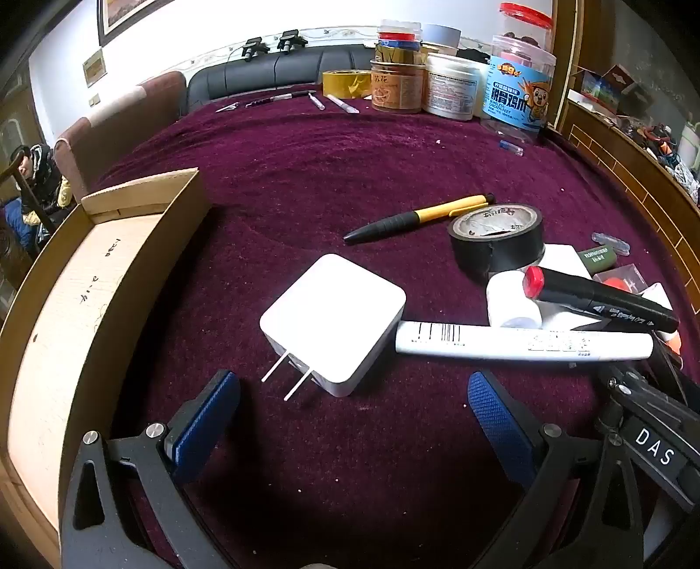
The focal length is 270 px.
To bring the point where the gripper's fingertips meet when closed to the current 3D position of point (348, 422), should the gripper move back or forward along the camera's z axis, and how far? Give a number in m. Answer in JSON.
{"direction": "back", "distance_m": 0.029}

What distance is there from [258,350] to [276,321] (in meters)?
0.028

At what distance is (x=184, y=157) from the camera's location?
0.267 metres

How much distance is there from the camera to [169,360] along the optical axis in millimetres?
115

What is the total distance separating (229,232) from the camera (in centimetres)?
17.0

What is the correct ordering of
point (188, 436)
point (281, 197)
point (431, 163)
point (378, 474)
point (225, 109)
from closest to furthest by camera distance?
point (188, 436), point (378, 474), point (281, 197), point (431, 163), point (225, 109)

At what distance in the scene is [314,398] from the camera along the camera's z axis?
0.108 meters

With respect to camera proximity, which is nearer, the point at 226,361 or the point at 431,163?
the point at 226,361

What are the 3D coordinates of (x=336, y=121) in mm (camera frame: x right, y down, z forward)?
(-20, -230, 300)

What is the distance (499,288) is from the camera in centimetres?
11.5

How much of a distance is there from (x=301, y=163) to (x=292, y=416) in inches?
8.38

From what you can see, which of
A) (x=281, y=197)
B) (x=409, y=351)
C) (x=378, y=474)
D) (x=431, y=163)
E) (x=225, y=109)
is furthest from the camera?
(x=225, y=109)

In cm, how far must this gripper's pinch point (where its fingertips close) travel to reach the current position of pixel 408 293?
4.8

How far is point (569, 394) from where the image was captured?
0.100 metres

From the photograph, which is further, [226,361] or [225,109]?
[225,109]

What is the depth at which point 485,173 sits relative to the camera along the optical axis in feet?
0.729

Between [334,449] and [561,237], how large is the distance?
0.226 meters

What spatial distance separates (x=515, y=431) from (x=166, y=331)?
0.551 feet

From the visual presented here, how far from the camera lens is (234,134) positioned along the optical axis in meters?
0.296

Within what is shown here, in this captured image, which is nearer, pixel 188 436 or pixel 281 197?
pixel 188 436

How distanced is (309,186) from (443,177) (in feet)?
0.381

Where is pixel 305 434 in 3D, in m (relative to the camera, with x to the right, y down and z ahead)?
(-0.019, 0.056, 0.098)

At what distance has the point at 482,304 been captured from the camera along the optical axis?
13.4 cm

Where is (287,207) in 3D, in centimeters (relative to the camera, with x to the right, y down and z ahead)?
(-4.7, -6.5, 18.5)

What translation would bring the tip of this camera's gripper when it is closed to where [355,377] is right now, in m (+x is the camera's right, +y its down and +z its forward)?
(0.002, -0.005, -0.034)

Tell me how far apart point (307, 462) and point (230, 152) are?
1.010ft

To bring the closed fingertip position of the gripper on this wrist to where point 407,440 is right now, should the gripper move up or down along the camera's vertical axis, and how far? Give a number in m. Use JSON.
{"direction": "down", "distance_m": 0.024}
